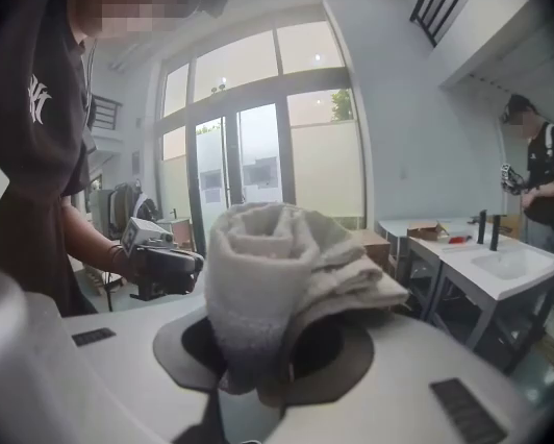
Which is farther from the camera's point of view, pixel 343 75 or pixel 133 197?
pixel 133 197

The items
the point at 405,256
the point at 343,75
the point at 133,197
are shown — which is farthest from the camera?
the point at 133,197

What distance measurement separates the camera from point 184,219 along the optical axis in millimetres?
2467

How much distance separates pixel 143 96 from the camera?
2.063 m

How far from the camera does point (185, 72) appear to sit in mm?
2113

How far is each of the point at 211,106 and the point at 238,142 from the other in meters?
0.871

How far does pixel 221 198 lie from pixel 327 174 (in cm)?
166.3

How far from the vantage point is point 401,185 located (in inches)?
60.45

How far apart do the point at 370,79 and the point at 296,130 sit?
1188mm

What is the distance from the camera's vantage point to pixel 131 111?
2186 mm

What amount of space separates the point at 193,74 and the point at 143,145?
68.89 inches

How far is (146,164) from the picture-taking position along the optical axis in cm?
239.1

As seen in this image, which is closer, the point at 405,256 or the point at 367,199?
the point at 405,256

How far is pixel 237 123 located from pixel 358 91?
175.6 cm

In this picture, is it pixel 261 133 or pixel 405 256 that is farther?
pixel 261 133

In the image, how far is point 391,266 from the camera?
1.322 metres

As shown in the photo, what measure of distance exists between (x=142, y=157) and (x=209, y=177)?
1.637m

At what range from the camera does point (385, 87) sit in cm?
130.9

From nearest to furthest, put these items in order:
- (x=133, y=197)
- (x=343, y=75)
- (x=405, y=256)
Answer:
(x=405, y=256), (x=343, y=75), (x=133, y=197)

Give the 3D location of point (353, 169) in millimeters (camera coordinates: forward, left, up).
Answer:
(1925, -1029, 686)

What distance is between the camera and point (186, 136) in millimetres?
2274

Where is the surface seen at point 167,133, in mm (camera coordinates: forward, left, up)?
(2498, 2257, 1805)

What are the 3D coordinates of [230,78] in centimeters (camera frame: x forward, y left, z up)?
(196.7, 74.6, 241.4)
